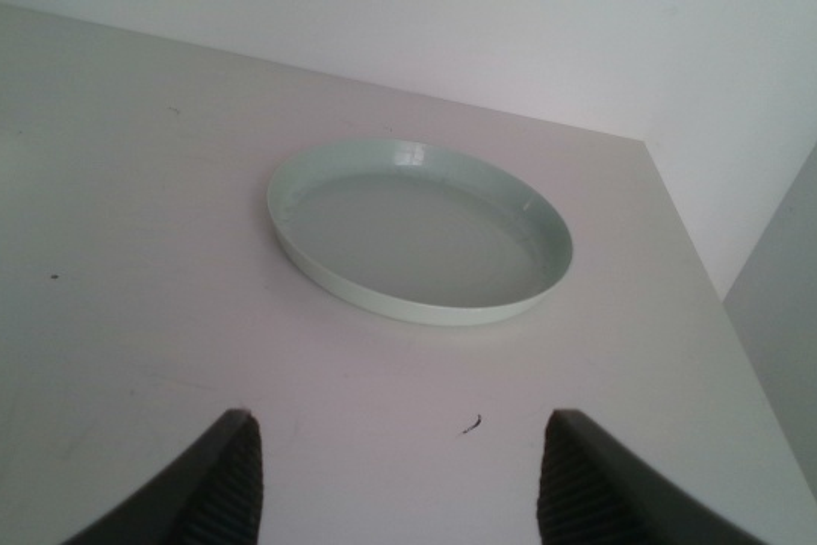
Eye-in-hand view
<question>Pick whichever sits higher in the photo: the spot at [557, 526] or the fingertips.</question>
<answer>the fingertips</answer>
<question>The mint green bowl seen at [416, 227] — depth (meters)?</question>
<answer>0.429 metres</answer>
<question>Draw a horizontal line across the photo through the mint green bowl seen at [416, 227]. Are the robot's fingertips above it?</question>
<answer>no</answer>
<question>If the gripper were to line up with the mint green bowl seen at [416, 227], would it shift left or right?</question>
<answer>right</answer>
